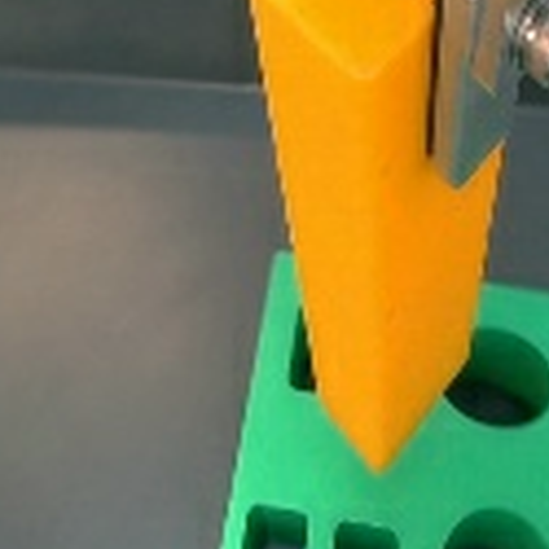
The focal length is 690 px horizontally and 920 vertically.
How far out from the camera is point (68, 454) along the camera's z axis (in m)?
0.382

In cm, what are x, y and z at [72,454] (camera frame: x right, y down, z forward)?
(-10.5, 7.1, 38.2)

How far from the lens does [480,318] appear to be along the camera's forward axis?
1.079 ft

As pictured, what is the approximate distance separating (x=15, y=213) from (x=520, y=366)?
0.311 m

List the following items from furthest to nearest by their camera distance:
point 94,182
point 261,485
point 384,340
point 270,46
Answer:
1. point 94,182
2. point 261,485
3. point 384,340
4. point 270,46

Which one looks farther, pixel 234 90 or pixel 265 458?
pixel 234 90

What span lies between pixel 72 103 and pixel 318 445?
0.875 feet

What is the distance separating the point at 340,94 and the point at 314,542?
0.698 feet

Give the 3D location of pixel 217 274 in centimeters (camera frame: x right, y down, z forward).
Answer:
(-3.3, 0.0, 41.4)

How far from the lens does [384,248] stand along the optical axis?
148 mm

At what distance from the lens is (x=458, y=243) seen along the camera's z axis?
176 mm

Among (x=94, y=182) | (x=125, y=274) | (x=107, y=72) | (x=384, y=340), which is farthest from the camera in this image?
(x=107, y=72)

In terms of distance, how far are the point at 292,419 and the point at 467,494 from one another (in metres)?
0.083

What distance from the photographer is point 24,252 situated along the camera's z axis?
0.434 metres

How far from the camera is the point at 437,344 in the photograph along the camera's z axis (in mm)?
205

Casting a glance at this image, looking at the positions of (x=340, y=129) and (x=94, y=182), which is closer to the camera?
(x=340, y=129)

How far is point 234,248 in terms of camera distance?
0.419 metres

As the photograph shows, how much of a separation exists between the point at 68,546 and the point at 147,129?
20.0 centimetres

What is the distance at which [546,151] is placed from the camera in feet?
1.384

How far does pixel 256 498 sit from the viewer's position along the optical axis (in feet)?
1.019

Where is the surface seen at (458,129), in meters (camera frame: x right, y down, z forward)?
(0.035, -0.020, 0.125)
